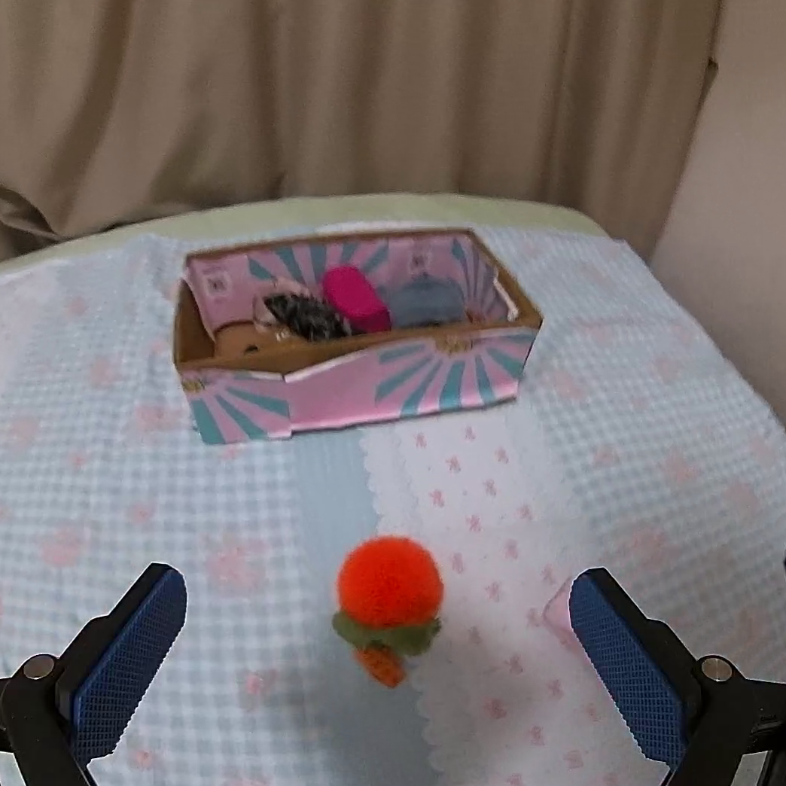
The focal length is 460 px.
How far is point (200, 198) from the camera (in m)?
0.681
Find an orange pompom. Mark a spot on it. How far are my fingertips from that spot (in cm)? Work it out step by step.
Where the fingertips would meet: pixel (378, 561), depth ≈ 13.1 cm
Orange pompom: pixel (389, 584), depth ≈ 29.0 cm
Forward = object depth − fingertip depth = 29.0 − 13.1 = 15.9 cm
Right of the fingertips ≈ 0.7 cm
Down from the fingertips ≈ 5.9 cm
Straight-line distance = √(forward² + right² + down²) = √(15.9² + 0.7² + 5.9²) = 17.0 cm
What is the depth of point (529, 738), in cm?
25.6
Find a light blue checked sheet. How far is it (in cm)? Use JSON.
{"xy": [9, 458], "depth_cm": 35.1}
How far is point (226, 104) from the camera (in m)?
0.567
